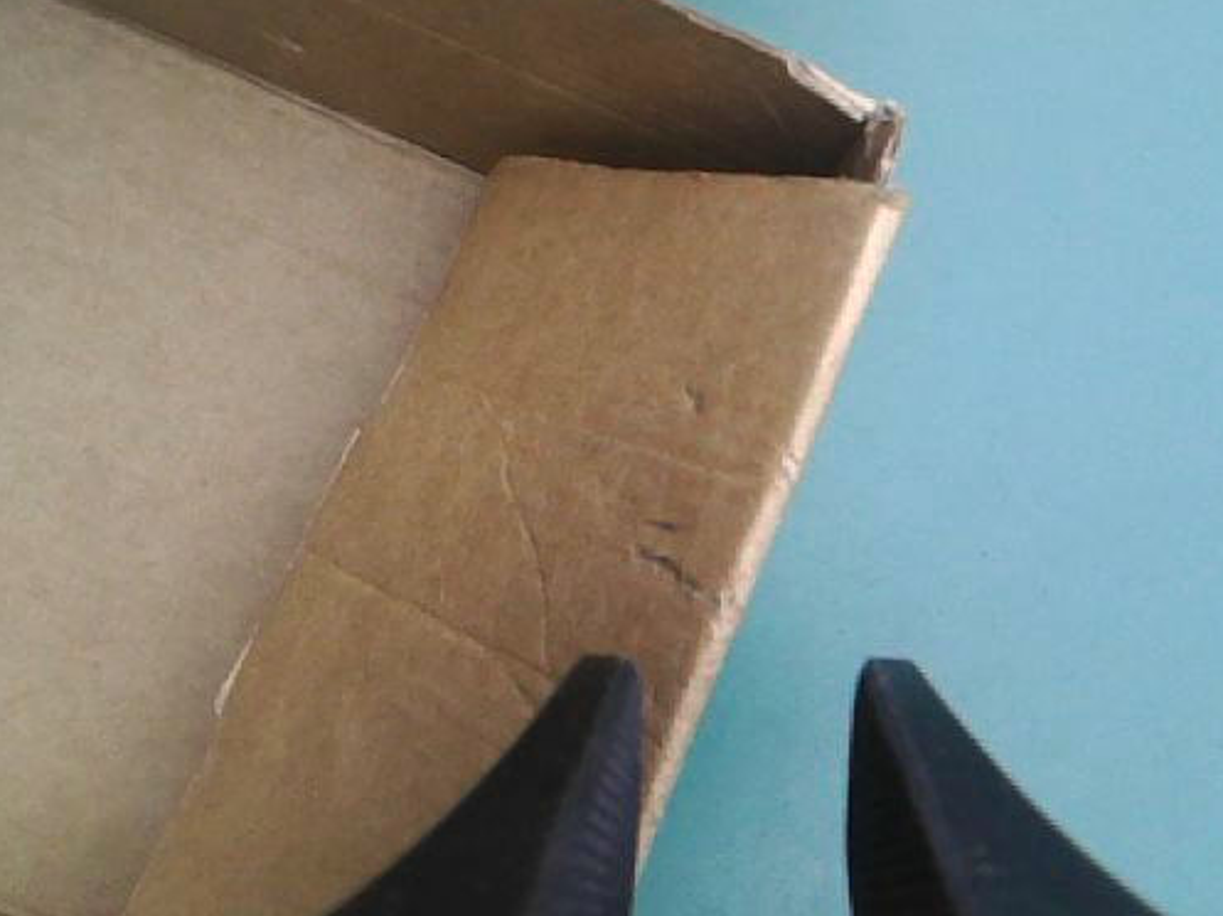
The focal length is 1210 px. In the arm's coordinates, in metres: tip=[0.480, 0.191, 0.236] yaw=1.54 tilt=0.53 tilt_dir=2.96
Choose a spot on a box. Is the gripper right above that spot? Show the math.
Box: at (323, 168)
Going straight down, the gripper lands at: (673, 678)
Offset right in the picture ≈ -0.081 m
Offset up in the picture ≈ 0.110 m
Picture right, in the arm's axes = (cos(yaw), sin(yaw)) = (cos(1.54), sin(1.54)) = (0.031, 1.000)
Picture up, in the arm's axes = (-sin(yaw), cos(yaw)) = (-1.000, 0.031)
Move = offset right × picture right + offset up × picture up = -0.081 × (0.031, 1.000) + 0.110 × (-1.000, 0.031) = (-0.113, -0.078) m
Target = tip + move = (0.480, 0.191) + (-0.113, -0.078) = (0.367, 0.113) m
Length of the move = √((-0.113)² + (-0.078)²) = 0.137 m
Lined up (within 0.02 m)? 0.137 ≥ 0.02, so no
